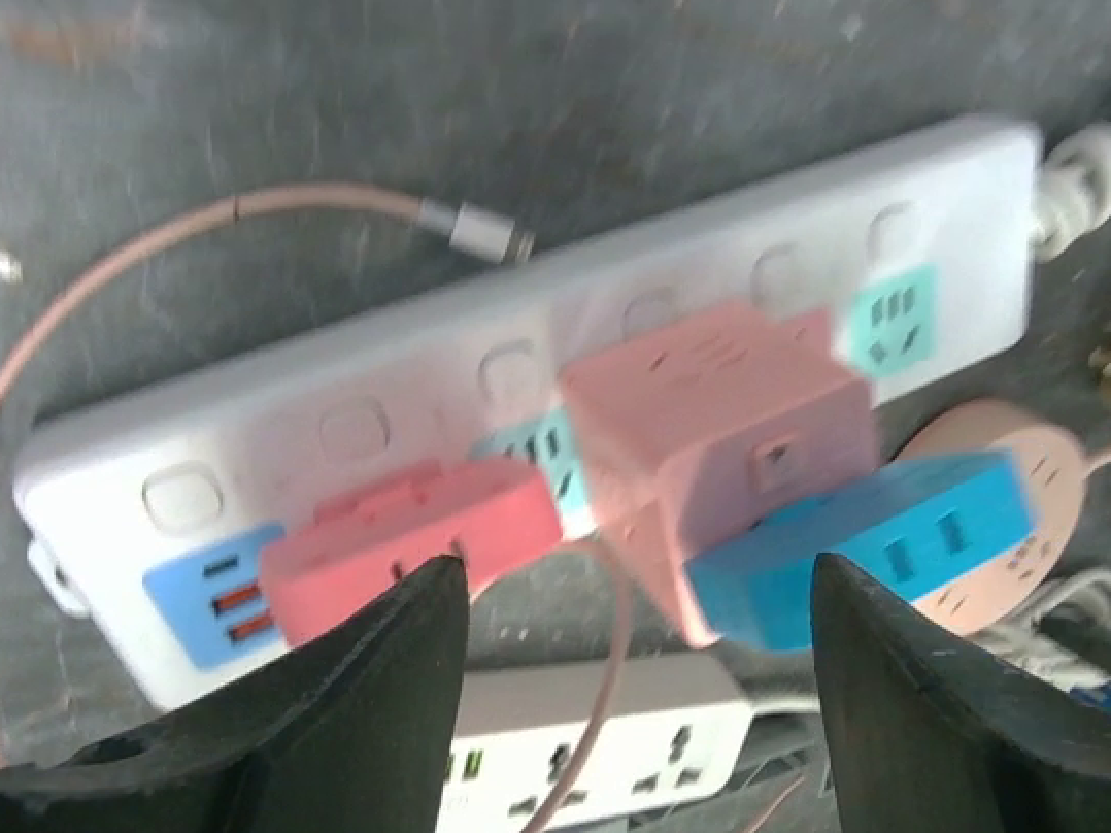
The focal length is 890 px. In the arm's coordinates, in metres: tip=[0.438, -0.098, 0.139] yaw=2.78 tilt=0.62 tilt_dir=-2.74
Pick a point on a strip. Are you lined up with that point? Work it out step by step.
Strip: at (378, 388)
Where the gripper would land, going straight down: (460, 381)
Offset right in the image ≈ -0.021 m
Offset up in the image ≈ 0.002 m
Image right, in the arm's axes = (cos(yaw), sin(yaw)) = (cos(2.78), sin(2.78)) = (-0.935, 0.354)
Image up, in the arm's axes = (-sin(yaw), cos(yaw)) = (-0.354, -0.935)
Move = offset right × image right + offset up × image up = -0.021 × (-0.935, 0.354) + 0.002 × (-0.354, -0.935) = (0.019, -0.009) m
Target = tip + move = (0.438, -0.098) + (0.019, -0.009) = (0.457, -0.107) m
Length of the move = √(0.019² + (-0.009)²) = 0.021 m
Lined up (within 0.02 m)? 0.021 ≥ 0.02, so no
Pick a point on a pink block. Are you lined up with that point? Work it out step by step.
Pink block: at (718, 429)
Where the gripper would land, going straight down: (460, 381)
Offset right in the image ≈ 0.042 m
Offset up in the image ≈ 0.000 m
Image right, in the arm's axes = (cos(yaw), sin(yaw)) = (cos(2.78), sin(2.78)) = (-0.935, 0.354)
Image up, in the arm's axes = (-sin(yaw), cos(yaw)) = (-0.354, -0.935)
Move = offset right × image right + offset up × image up = 0.042 × (-0.935, 0.354) + 0.000 × (-0.354, -0.935) = (-0.039, 0.015) m
Target = tip + move = (0.438, -0.098) + (-0.039, 0.015) = (0.399, -0.083) m
Length of the move = √((-0.039)² + 0.015²) = 0.042 m
Lined up (within 0.02 m)? 0.042 ≥ 0.02, so no
